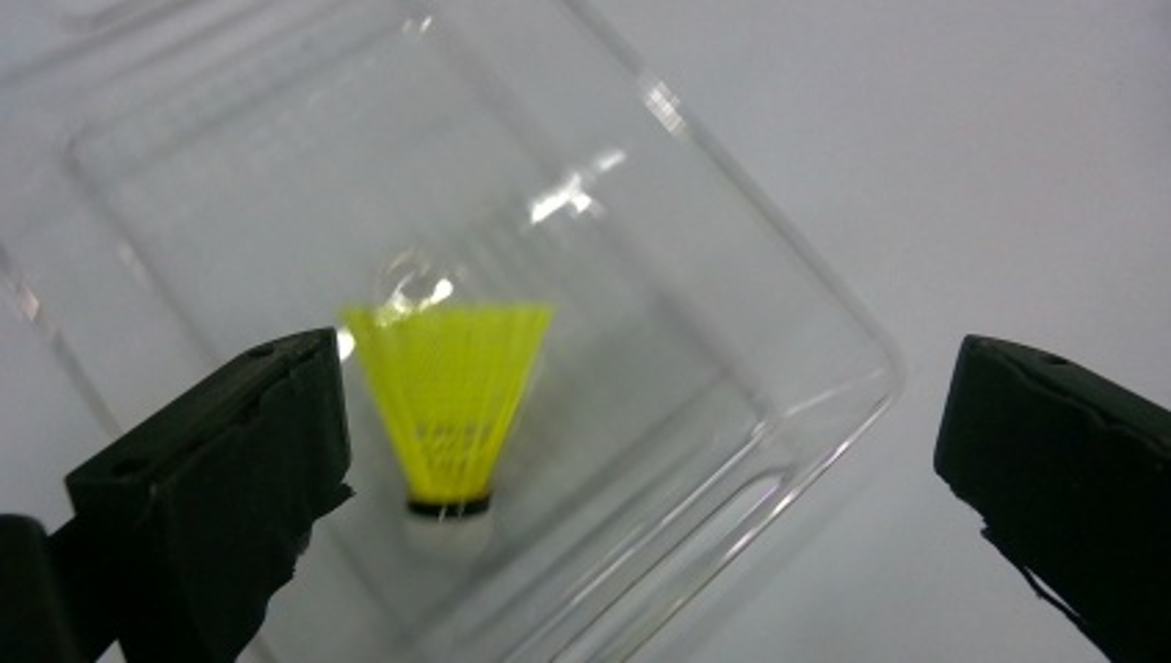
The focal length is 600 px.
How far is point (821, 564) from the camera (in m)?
0.212
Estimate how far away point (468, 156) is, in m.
0.237
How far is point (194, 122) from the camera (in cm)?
22.8
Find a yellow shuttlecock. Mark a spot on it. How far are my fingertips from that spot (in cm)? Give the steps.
Where the fingertips would meet: pixel (636, 372), depth: about 11.4 cm
Yellow shuttlecock: pixel (451, 401), depth: about 19.9 cm
Ahead = object depth - fingertip depth = 19.9 - 11.4 = 8.5 cm
Right of the fingertips: about -5.4 cm
Down from the fingertips: about 1.6 cm
Total distance = sqrt(ahead^2 + right^2 + down^2) = sqrt(8.5^2 + (-5.4)^2 + 1.6^2) = 10.2 cm
